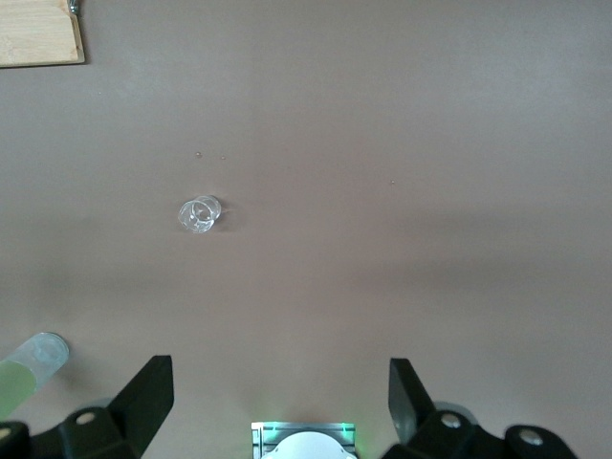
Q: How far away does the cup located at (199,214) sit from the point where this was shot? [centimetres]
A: Around 57.9 centimetres
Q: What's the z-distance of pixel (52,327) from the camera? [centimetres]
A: Around 65.0 centimetres
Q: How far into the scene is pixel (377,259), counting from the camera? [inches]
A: Around 24.0 inches
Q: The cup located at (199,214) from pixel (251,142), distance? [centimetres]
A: Around 14.0 centimetres
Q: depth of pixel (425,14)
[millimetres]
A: Around 511 millimetres
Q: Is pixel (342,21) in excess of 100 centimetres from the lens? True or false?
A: False
